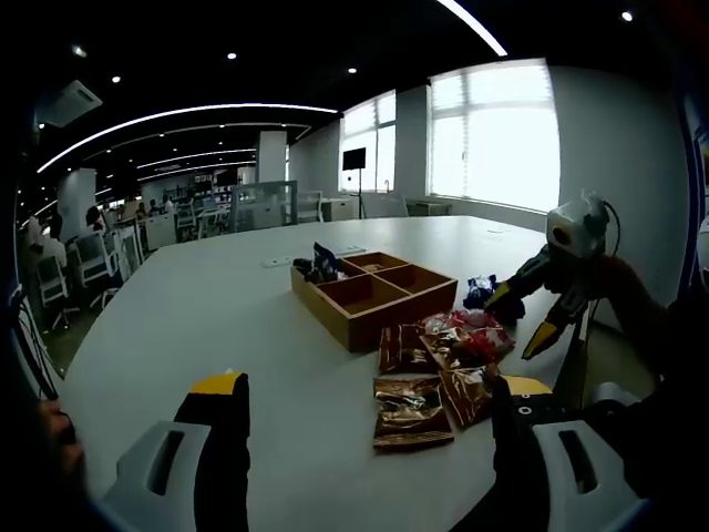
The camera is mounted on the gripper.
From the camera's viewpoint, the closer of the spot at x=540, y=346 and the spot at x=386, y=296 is the spot at x=540, y=346.
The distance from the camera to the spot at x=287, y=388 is one hundred ninety-seven millimetres.
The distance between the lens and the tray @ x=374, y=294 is three hundred seventy-one millimetres.
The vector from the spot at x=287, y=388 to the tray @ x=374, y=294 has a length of two hundred ten millimetres.
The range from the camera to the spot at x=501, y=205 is two thousand one hundred one millimetres.
